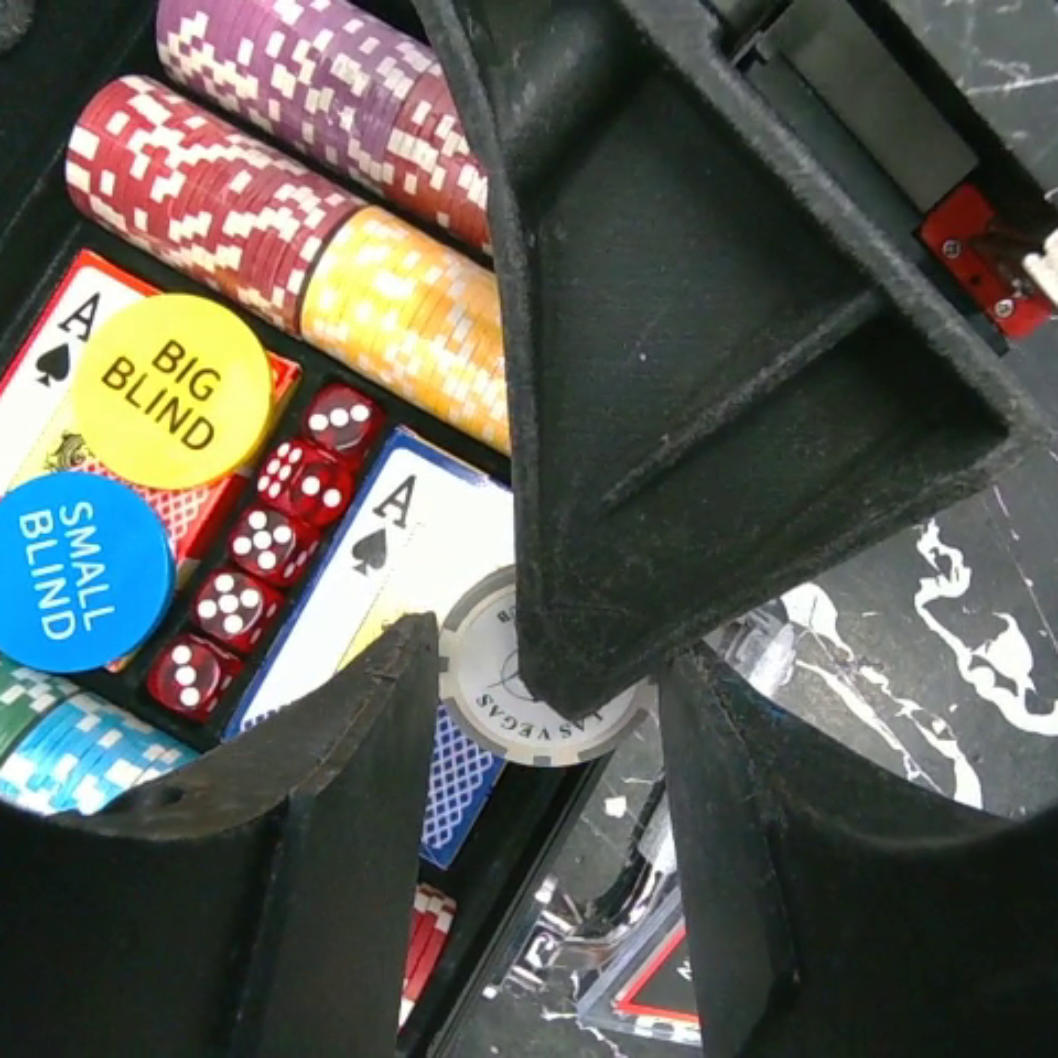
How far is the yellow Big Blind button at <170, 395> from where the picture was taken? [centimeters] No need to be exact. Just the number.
22
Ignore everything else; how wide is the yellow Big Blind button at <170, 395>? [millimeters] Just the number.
50
